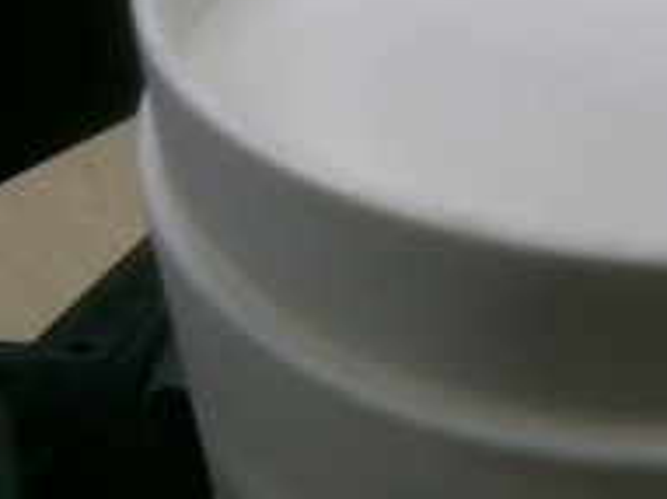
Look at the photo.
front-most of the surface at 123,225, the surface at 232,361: The surface at 232,361
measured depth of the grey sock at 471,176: No grey sock visible
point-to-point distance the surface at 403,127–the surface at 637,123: 2.1 centimeters
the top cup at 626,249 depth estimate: 3.9 centimeters
